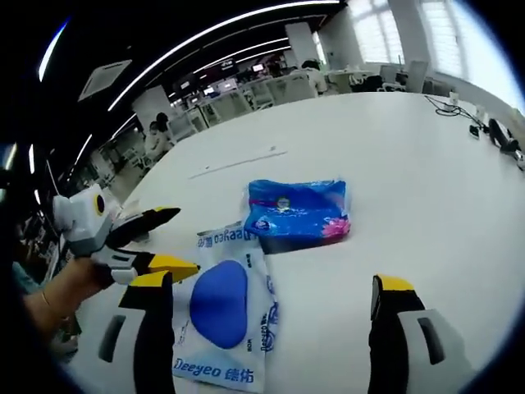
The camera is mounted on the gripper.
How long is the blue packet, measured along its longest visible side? 130 mm
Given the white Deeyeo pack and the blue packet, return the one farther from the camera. the blue packet
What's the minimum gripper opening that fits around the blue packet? 87 mm
